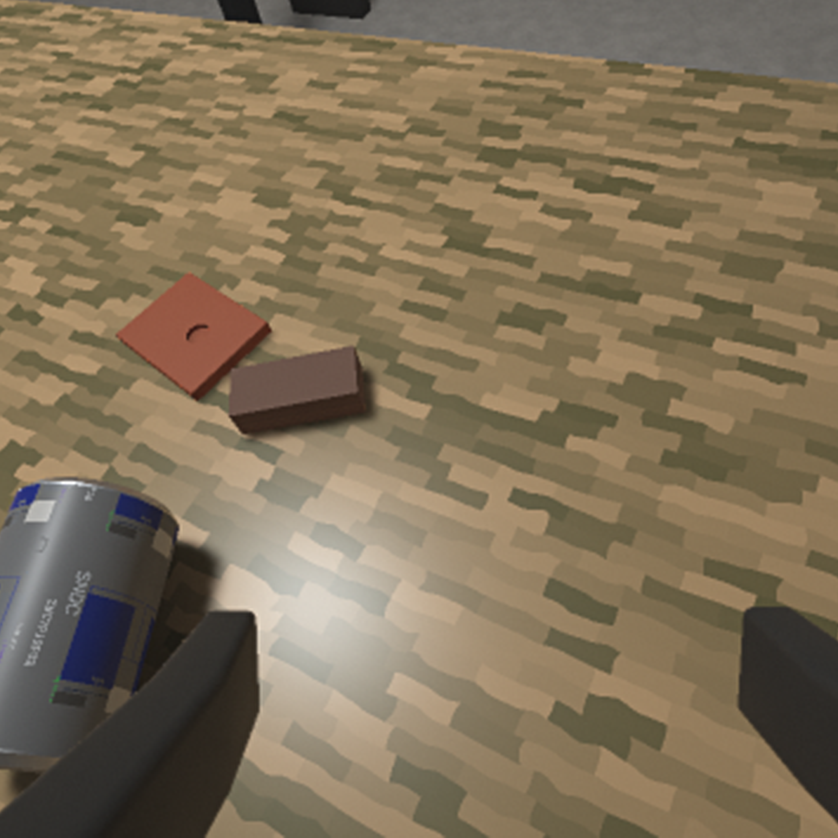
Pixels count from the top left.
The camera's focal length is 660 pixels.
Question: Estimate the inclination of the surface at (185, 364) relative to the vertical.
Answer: 90 deg

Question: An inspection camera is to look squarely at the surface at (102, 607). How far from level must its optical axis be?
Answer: 33 deg

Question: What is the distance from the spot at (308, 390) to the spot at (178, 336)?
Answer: 4 in

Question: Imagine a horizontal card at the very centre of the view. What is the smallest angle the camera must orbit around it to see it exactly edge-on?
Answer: 58 deg

